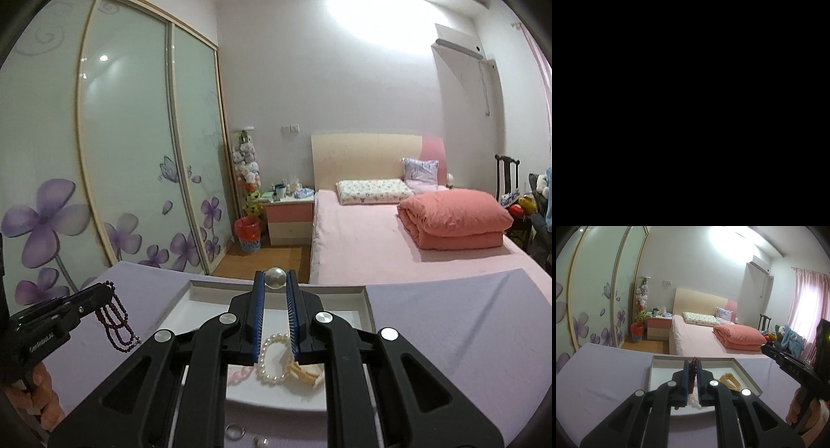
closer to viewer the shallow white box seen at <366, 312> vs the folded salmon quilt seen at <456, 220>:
shallow white box
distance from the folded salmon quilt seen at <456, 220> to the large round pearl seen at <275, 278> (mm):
1131
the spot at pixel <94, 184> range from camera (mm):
727
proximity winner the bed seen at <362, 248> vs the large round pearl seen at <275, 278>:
large round pearl
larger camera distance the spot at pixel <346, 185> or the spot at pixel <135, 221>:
spot at pixel <346, 185>
